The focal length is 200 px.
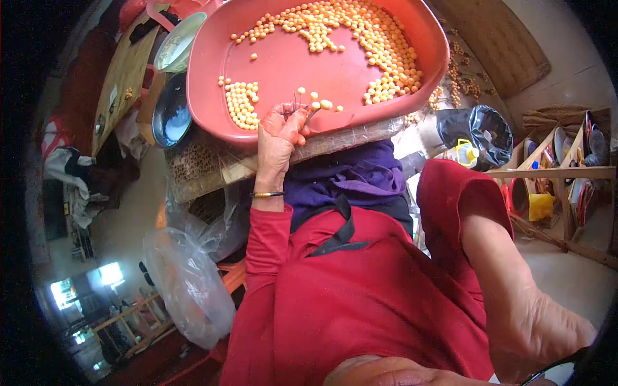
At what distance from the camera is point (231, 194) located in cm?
60.9

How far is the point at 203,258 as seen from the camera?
1.839 ft

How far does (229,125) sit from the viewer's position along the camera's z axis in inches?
13.92

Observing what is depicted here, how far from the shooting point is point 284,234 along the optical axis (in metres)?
0.341

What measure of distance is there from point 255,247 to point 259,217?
0.059 metres

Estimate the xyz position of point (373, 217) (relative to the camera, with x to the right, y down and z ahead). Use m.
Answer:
(0.088, 0.048, 0.381)

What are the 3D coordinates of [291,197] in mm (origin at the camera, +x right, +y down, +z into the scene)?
(-90, 11, 477)

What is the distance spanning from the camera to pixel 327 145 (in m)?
0.363

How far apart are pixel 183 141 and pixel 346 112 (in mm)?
406

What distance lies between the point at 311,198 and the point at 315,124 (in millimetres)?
179

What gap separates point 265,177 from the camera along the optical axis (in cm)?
27.8

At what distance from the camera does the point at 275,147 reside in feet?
0.882

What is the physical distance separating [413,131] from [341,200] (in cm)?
61.9

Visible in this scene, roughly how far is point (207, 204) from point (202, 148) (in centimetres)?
38.7

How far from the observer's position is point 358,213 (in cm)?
38.4

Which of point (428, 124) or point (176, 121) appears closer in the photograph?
point (176, 121)

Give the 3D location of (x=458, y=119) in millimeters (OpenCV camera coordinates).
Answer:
(496, -283, 595)

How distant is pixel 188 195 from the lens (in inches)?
16.42

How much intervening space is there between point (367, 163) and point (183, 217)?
771 millimetres
